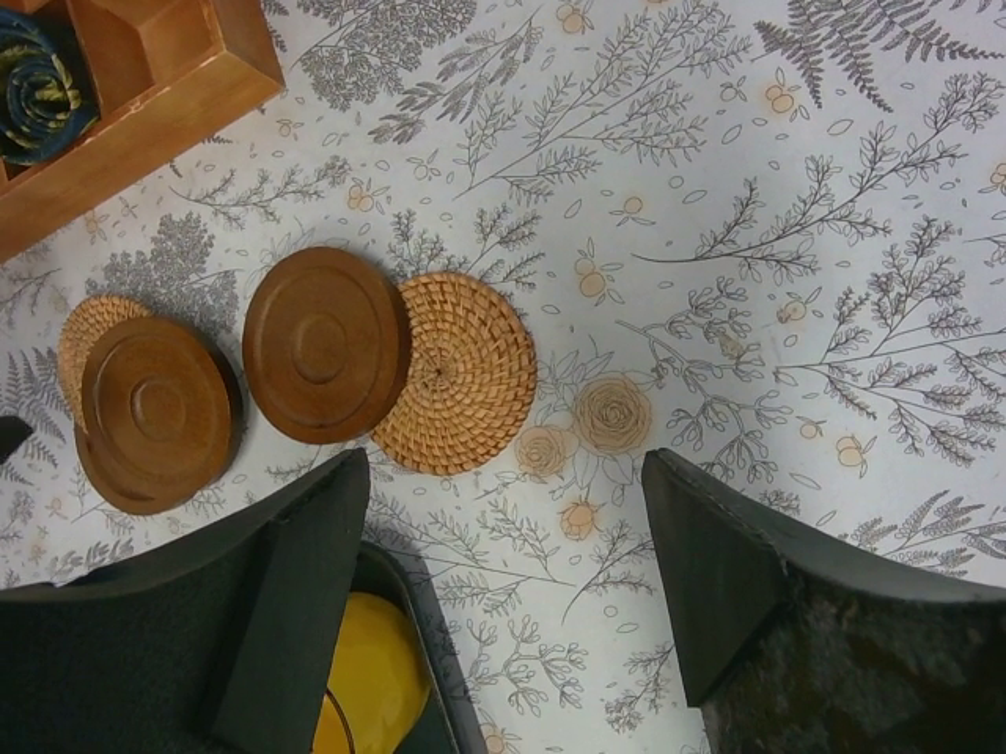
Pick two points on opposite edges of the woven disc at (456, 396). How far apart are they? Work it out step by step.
True size ≈ 10.3 cm
Edges: (442, 474), (479, 281)
Apparent size = √((479 − 442)² + (474 − 281)²) = 197 px
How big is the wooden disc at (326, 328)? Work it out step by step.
True size ≈ 10.6 cm
Edges: (326, 248), (326, 443)
Apparent size = 443 − 248 = 195 px
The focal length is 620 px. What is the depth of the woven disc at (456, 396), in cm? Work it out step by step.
Distance = focal length × true size ÷ apparent size = 620 × 10.3 ÷ 197 = 32.4 cm
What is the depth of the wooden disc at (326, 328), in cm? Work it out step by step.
Distance = focal length × true size ÷ apparent size = 620 × 10.6 ÷ 195 = 33.7 cm
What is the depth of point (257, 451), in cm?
37.2
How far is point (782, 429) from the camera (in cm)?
28.0
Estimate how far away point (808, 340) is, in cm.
27.5
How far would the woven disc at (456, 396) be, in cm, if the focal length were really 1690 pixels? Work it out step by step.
Distance = focal length × true size ÷ apparent size = 1690 × 10.3 ÷ 197 = 88.4 cm
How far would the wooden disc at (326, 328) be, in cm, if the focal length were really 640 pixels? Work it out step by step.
Distance = focal length × true size ÷ apparent size = 640 × 10.6 ÷ 195 = 34.8 cm
